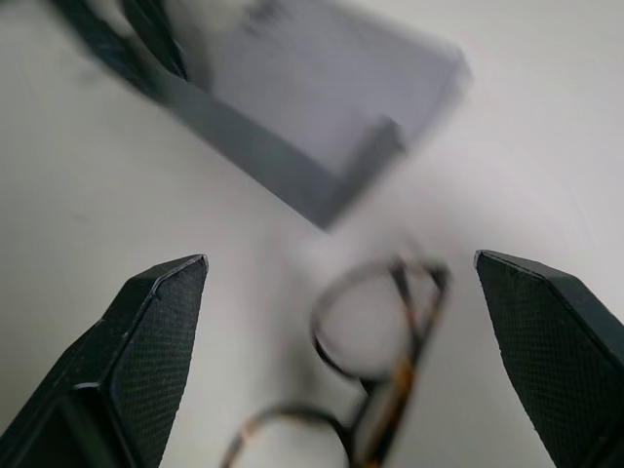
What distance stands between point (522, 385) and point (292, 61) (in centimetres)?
20.1

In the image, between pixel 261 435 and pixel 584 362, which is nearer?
pixel 584 362

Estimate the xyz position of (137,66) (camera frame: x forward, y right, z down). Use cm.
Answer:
(18.7, -8.3, -8.1)

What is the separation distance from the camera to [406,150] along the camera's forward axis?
194 mm

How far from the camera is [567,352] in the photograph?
6.6cm

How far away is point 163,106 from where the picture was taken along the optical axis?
0.673ft

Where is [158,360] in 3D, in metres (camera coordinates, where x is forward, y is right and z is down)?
(0.070, -0.028, 0.023)

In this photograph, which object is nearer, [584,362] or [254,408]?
[584,362]

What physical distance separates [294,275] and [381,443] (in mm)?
68

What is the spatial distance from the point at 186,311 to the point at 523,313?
0.236 ft

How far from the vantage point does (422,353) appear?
14.3cm

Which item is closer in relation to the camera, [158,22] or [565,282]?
[565,282]

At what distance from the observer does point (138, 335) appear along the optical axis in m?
0.064

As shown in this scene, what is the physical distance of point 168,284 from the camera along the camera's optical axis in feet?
0.249

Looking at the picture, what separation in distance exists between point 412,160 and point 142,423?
0.538ft

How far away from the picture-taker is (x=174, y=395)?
0.255 feet

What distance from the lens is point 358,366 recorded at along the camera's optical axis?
0.143m

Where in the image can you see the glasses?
[379, 361]
